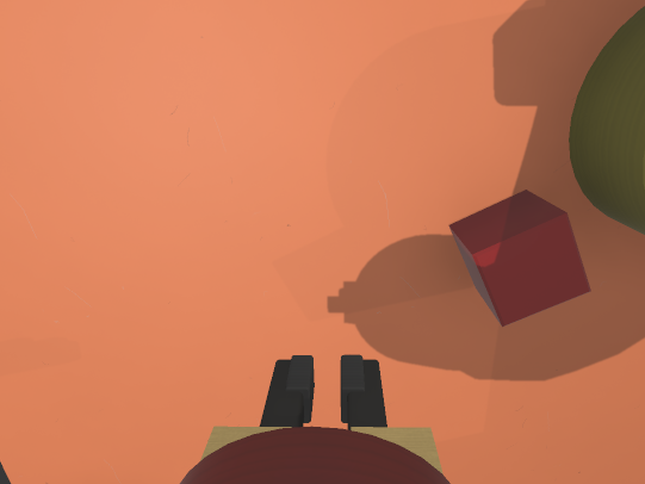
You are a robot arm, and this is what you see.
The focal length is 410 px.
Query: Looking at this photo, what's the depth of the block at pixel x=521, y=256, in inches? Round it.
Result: 6 in from the camera.
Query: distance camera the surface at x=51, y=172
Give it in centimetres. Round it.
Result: Depth: 19 cm.
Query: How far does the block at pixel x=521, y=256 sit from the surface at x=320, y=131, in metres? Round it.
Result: About 0.10 m.
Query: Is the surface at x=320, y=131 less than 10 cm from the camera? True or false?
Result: false
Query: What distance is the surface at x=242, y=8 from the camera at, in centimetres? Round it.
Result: 17 cm.
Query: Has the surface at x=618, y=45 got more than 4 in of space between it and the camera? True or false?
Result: true
